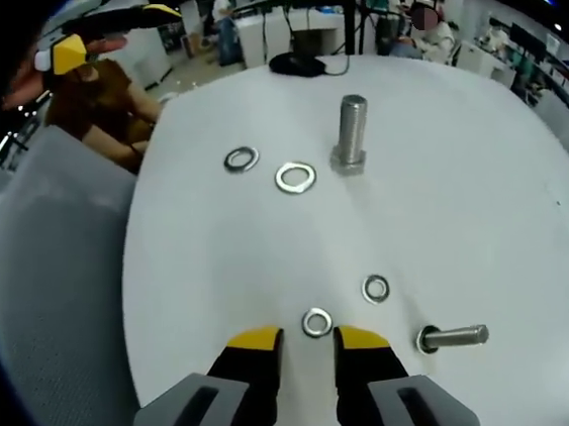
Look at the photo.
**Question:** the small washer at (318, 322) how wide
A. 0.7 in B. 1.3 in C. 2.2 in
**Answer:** A. 0.7 in

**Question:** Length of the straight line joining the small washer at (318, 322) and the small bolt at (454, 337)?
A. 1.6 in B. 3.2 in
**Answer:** B. 3.2 in

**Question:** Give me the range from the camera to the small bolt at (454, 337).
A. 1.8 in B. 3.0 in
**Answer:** B. 3.0 in

